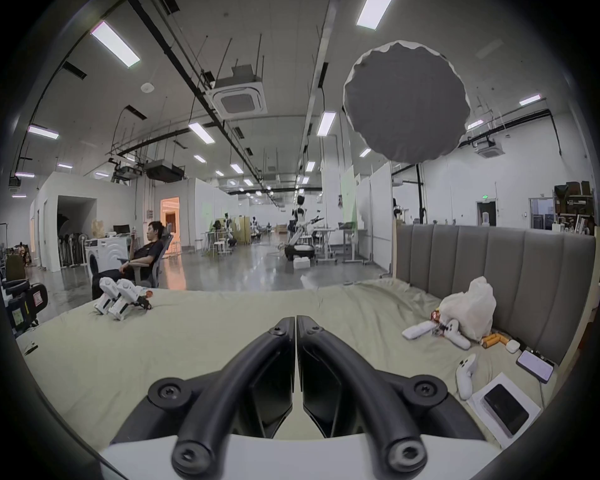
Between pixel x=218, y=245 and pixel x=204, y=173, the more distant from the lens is pixel x=204, y=173.
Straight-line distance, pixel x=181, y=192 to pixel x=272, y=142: 4.27 metres.
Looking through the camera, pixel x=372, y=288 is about 0.93 metres away.
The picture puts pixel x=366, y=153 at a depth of 6.50 metres.
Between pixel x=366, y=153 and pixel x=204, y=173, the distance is 6.86 metres.
